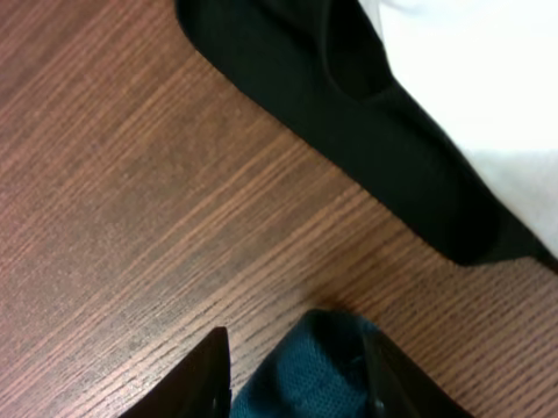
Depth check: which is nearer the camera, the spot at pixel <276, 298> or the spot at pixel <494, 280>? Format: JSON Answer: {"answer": "spot at pixel <494, 280>"}
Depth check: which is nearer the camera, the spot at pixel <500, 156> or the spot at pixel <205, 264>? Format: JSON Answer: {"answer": "spot at pixel <500, 156>"}
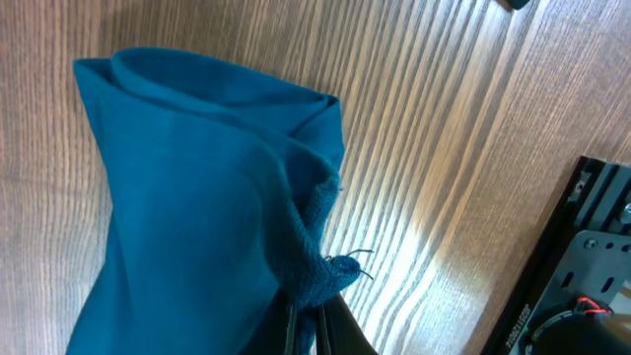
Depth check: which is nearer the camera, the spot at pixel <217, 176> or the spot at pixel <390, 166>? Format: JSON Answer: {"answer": "spot at pixel <217, 176>"}
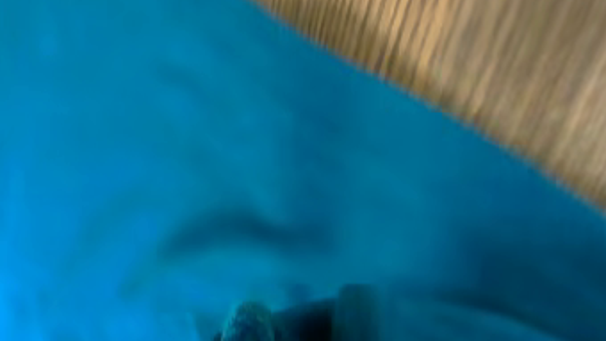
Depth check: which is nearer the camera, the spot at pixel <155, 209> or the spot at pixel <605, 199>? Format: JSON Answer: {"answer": "spot at pixel <605, 199>"}
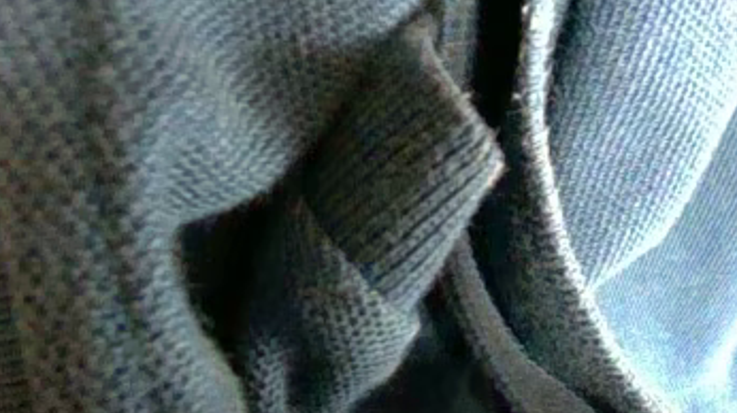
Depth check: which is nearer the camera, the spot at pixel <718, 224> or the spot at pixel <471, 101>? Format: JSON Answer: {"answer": "spot at pixel <471, 101>"}
